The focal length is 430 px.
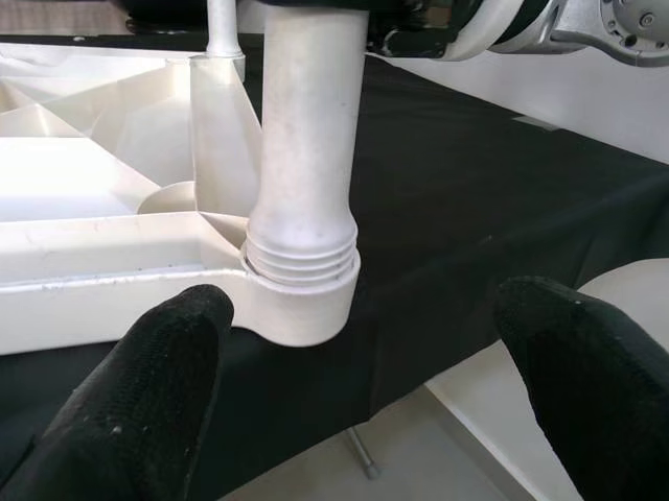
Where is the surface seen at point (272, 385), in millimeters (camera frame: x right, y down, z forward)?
(-36, 76, 239)

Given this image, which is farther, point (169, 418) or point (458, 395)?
point (458, 395)

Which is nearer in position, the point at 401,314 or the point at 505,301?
the point at 505,301

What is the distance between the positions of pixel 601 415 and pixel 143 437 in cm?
7.1

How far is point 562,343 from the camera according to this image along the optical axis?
0.077 m

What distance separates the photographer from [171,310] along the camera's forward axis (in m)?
0.081

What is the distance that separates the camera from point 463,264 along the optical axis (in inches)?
12.17

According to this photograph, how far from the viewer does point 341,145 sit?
0.187 m

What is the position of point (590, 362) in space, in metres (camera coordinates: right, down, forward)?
(0.042, 0.019, 0.071)

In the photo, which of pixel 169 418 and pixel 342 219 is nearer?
pixel 169 418

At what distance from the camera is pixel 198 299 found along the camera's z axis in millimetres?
90

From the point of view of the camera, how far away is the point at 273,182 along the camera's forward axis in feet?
0.637

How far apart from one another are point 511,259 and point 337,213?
0.195 metres

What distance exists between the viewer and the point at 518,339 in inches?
3.53

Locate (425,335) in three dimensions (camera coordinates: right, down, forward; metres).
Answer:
(0.064, 0.062, 0.306)

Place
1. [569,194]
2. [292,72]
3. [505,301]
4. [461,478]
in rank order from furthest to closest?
[461,478], [569,194], [292,72], [505,301]

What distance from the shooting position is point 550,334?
0.080m

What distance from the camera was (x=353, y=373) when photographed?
27.8cm

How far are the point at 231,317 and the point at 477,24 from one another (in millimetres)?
172

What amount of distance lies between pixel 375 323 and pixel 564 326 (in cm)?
19.3

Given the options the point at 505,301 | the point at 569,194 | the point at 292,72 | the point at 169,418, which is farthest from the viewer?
the point at 569,194

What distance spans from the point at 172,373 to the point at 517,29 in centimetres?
21.9

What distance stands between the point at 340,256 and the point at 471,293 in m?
0.150
